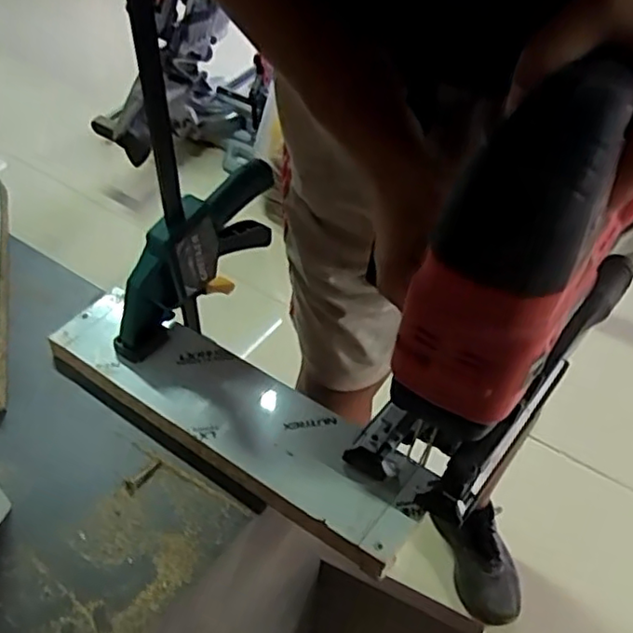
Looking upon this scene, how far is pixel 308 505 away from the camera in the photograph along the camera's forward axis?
37.3 cm

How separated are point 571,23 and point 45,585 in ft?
1.277

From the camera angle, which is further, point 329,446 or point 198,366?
point 198,366

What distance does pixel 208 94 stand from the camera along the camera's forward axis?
2.132 m

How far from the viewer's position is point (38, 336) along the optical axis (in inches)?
19.10

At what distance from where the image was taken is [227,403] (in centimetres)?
42.6

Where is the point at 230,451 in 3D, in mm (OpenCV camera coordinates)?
(-57, 89, 400)

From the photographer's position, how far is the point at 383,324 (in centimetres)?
71.0

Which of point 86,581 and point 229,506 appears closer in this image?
point 86,581

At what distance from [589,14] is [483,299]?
12.0 cm

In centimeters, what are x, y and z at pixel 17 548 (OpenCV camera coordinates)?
(-18.9, 14.6, 36.0)

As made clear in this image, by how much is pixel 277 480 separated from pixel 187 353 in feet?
0.418

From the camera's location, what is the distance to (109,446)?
420 millimetres

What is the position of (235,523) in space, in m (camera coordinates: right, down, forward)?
(-0.052, 0.131, 0.376)

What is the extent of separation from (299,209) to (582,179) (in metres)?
0.390

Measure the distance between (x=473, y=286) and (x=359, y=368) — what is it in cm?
46.3

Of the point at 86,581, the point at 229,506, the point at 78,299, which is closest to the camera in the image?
the point at 86,581

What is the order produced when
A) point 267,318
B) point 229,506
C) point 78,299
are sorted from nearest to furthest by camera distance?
point 229,506 → point 78,299 → point 267,318

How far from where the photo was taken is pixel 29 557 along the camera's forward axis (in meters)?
0.355

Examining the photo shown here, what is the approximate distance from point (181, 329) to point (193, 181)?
167.5cm

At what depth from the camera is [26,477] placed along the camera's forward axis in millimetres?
400

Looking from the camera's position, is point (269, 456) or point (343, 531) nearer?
point (343, 531)

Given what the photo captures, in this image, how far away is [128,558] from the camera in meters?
0.358
